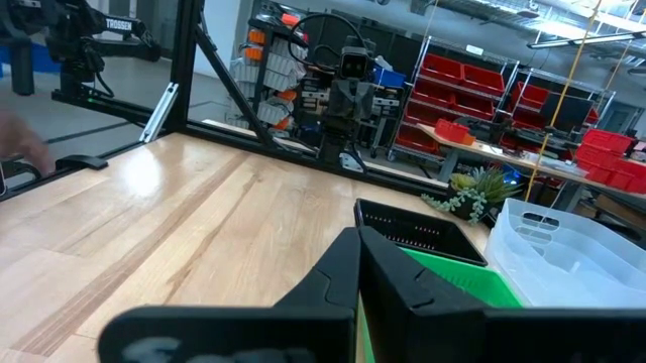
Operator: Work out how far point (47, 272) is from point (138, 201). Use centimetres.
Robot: 15.7 cm
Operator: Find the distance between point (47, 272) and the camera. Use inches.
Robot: 11.3 in
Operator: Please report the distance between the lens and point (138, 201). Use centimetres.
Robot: 43.5 cm
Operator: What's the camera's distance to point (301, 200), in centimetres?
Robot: 57.5 cm
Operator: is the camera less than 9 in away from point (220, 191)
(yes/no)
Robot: no
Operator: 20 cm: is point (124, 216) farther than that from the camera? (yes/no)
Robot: yes
